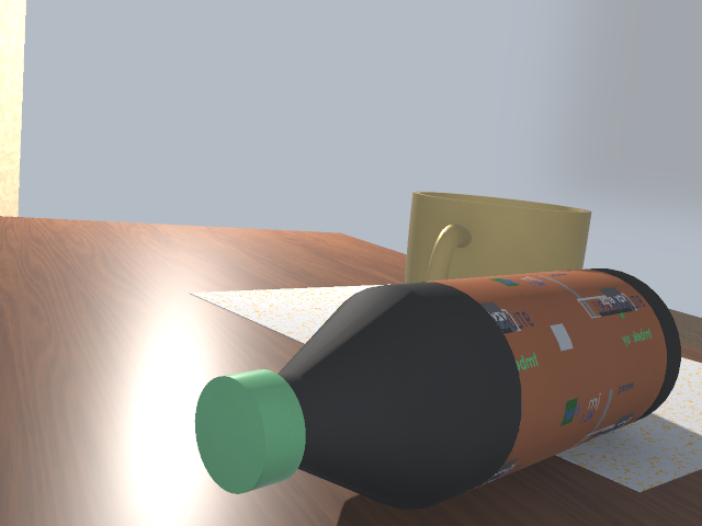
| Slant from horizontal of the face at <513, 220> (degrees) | 90 |
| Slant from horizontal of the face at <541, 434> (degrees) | 77 |
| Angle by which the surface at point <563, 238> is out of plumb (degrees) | 1 |
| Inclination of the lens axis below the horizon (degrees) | 8 |
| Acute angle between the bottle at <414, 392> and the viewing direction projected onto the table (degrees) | 44 |
